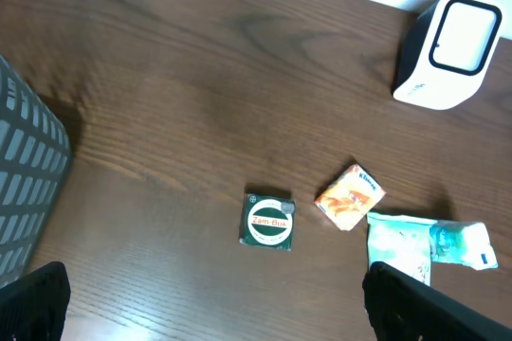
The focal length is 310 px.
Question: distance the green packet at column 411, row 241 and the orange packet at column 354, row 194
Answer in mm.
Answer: They're about 92mm apart.

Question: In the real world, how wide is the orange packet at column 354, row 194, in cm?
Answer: roughly 7.5cm

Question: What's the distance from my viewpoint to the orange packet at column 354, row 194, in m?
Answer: Looks like 0.389m.

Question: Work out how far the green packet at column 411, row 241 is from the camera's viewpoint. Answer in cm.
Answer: The depth is 38.5cm.

